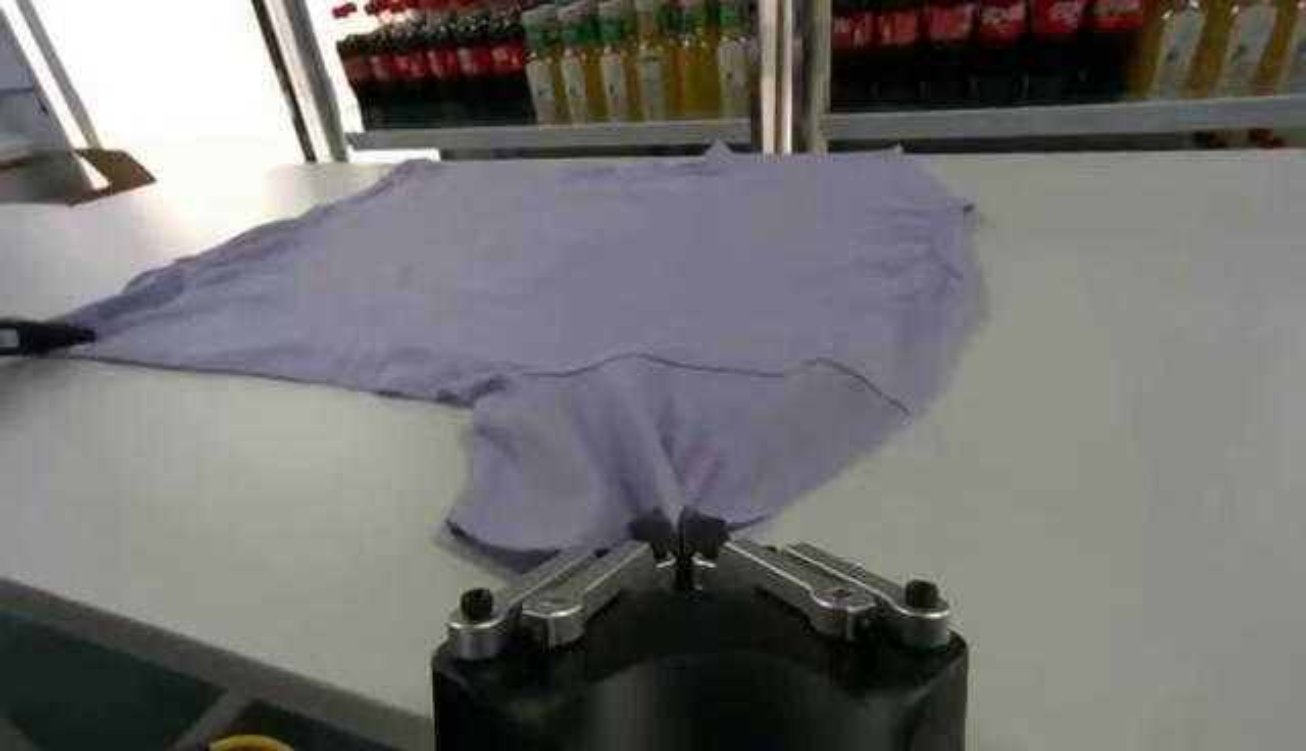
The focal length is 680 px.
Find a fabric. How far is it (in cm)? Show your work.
Position in the image: (686, 321)
Opposite edges: (147, 364), (959, 342)
Size in pixels = sqrt((959 - 147)**2 + (364 - 342)**2) = 812 px
Physical size ~ 46.0 cm
Depth = focal length * physical size / size in pixels = 680 * 46.0 / 812 = 38.5 cm
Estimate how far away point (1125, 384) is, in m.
0.294
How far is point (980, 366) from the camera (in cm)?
31.8
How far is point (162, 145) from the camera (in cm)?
249.8
